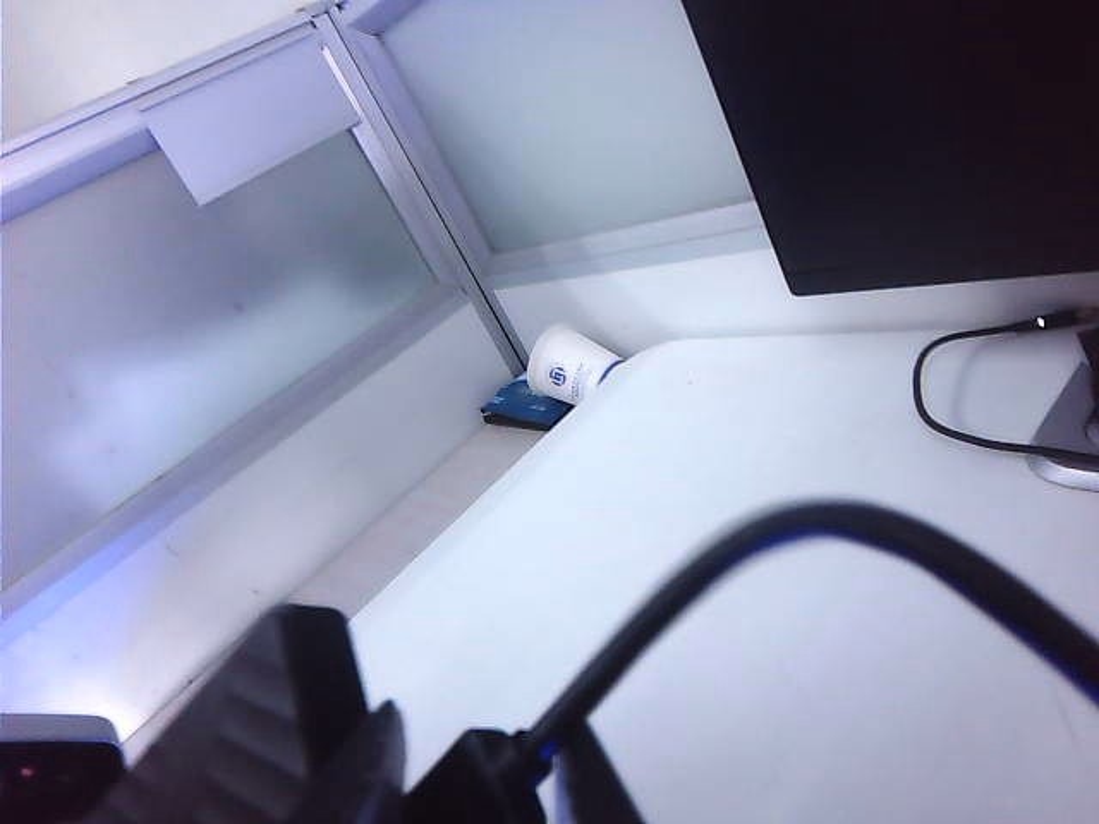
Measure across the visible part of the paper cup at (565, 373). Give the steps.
Actual size ≈ 6.3 cm
Opposite edges: (553, 396), (586, 338)
Size in the image = √((586 − 553)² + (396 − 338)²) = 67 px
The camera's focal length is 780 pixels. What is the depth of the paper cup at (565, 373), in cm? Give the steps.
Distance from the camera = focal length × actual size / size in the image = 780 × 6.3 / 67 = 73.3 cm
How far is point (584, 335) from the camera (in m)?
0.777
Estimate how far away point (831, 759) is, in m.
0.301
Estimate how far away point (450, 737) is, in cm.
40.9
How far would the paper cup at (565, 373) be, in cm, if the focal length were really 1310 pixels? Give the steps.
Distance from the camera = focal length × actual size / size in the image = 1310 × 6.3 / 67 = 123.2 cm
